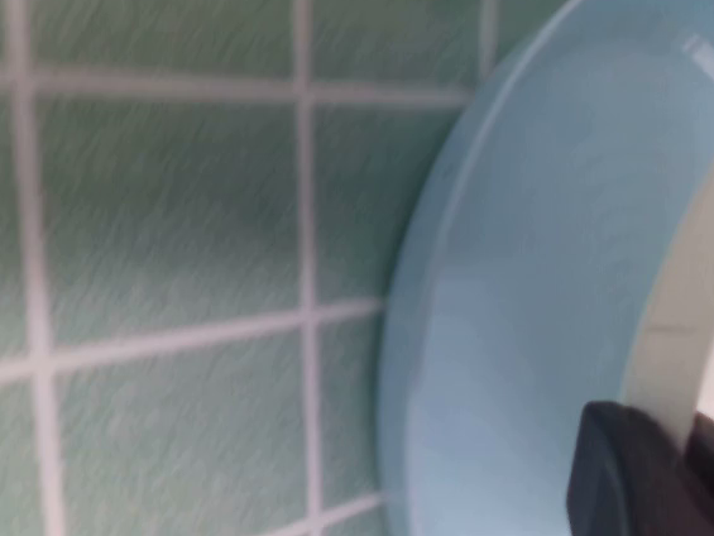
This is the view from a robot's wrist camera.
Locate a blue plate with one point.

column 517, row 290

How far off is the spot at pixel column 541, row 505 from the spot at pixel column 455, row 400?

Just about 4.3 cm.

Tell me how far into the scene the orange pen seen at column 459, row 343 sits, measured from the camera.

I can't tell, because I don't see any orange pen.

